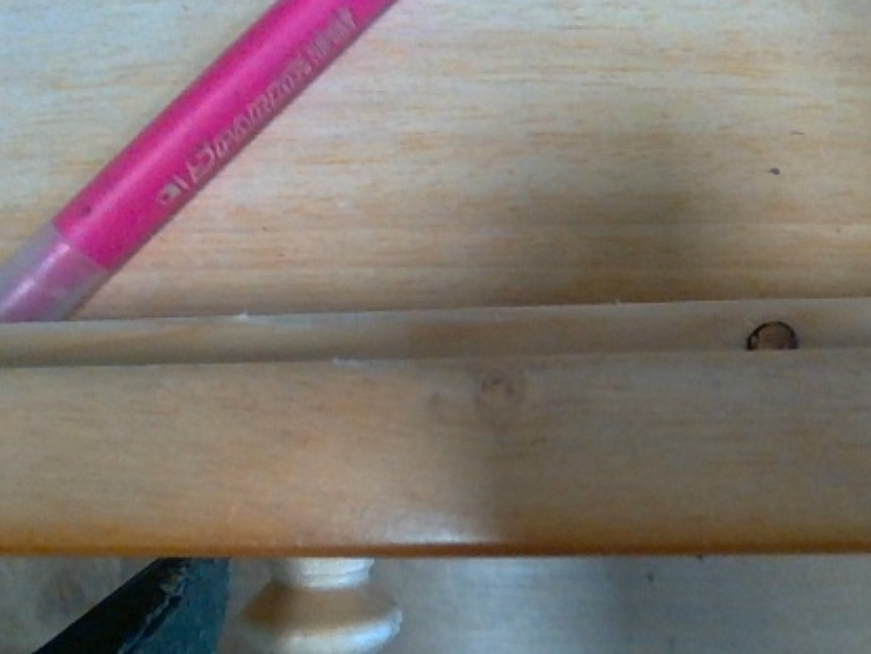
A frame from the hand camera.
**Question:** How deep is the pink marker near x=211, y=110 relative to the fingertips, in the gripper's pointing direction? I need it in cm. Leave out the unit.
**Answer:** 7.5

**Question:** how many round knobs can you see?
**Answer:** just one

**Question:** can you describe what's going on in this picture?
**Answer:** it's a close-up of pale wooden furniture, with a wooden front edge running across the view and a rounded piece sticking out below it. a bright pink pen with lettering on its side lies at an angle on the wood behind that edge. something dark pokes in at the bottom left corner.

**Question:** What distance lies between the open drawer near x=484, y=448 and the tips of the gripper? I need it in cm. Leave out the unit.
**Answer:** 3.6

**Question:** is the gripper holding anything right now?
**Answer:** nothing that i can see

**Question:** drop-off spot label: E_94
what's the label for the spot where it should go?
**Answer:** the drop-off spot is labelled E_94.

